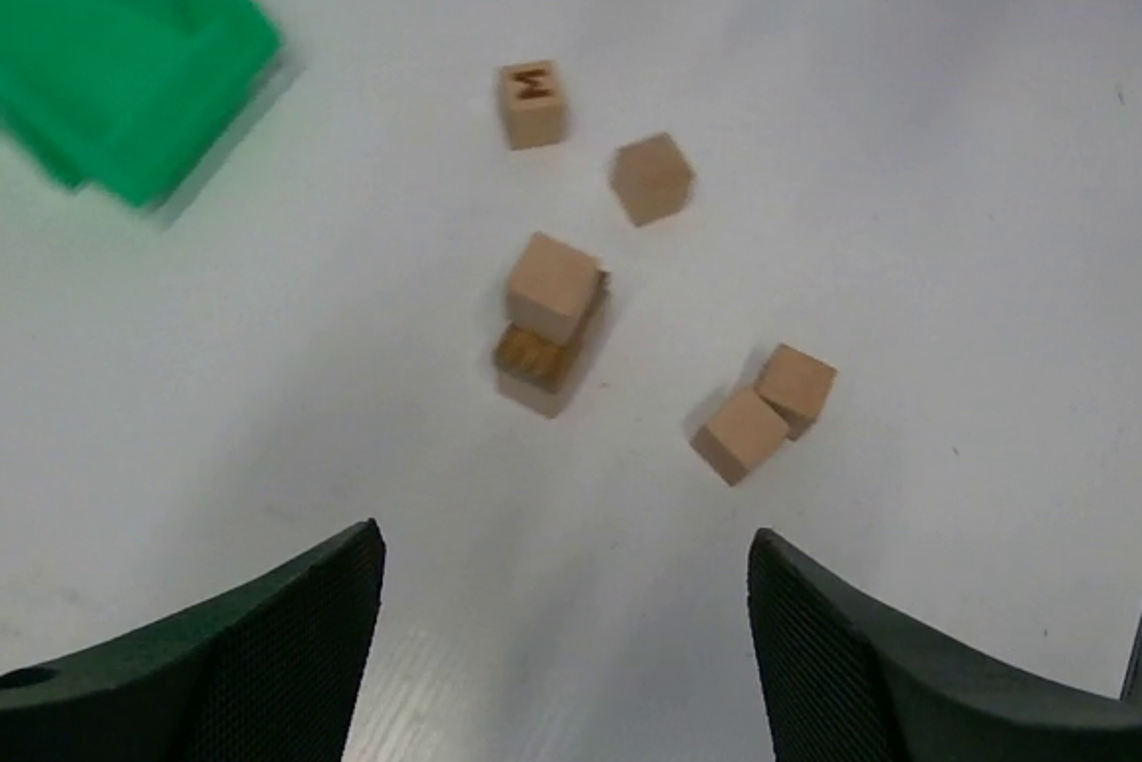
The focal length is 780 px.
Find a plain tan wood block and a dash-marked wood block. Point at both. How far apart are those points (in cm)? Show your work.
Plain tan wood block: at (552, 278), depth ≈ 31.1 cm
Dash-marked wood block: at (530, 98), depth ≈ 40.1 cm
Gap in the image plane ≈ 11.5 cm
Depth gap = 40.1 - 31.1 = 9.0 cm
Straight-line distance = √(gap in the image plane² + depth gap²) = √(11.5² + 9.0²) = 14.6 cm
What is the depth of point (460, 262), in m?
0.39
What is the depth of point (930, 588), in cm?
36.3
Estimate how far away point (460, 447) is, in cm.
36.3
